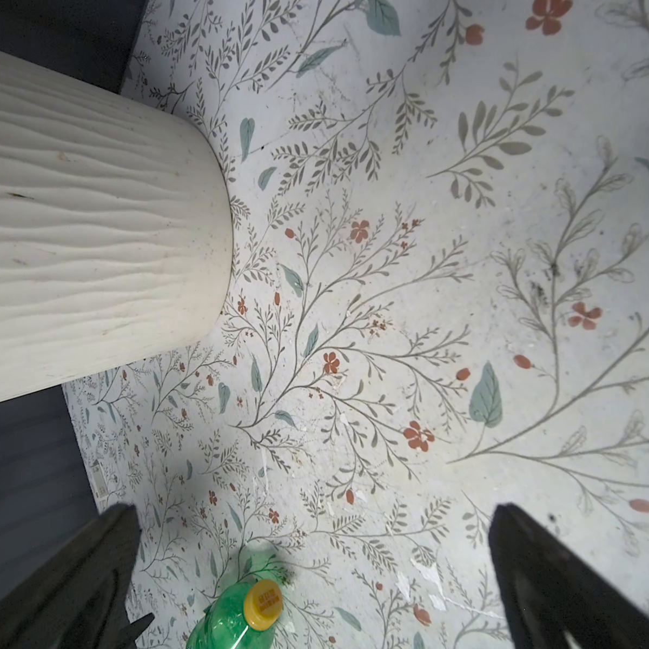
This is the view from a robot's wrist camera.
Ignoring sideways offset, the cream ribbed bin @ (11, 236) is ahead of the fingertips along the gripper's pointing direction by 0.137 m.
I need to move sideways to line up with the bottle @ (242, 618), and the move is 0.060 m to the left.
To be level with the bottle @ (242, 618), the gripper must still advance 0.108 m.
Measured in the wrist cam image, the cream ribbed bin @ (11, 236)'s vertical distance from the end effector's aim line is 0.035 m up.
The lateral correction needed for the cream ribbed bin @ (11, 236) is to the left.
